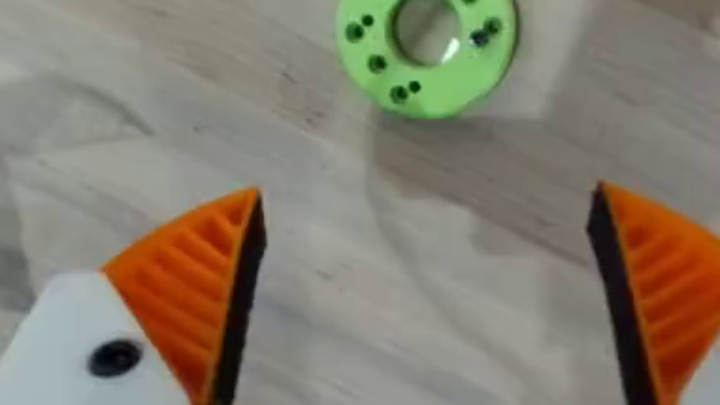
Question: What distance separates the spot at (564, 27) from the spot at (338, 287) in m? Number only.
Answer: 0.192

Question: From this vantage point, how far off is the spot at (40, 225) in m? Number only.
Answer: 0.440

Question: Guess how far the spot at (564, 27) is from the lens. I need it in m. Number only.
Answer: 0.337

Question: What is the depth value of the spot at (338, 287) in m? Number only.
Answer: 0.406

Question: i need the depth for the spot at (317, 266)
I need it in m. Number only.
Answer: 0.405

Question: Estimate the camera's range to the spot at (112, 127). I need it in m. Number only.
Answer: 0.410

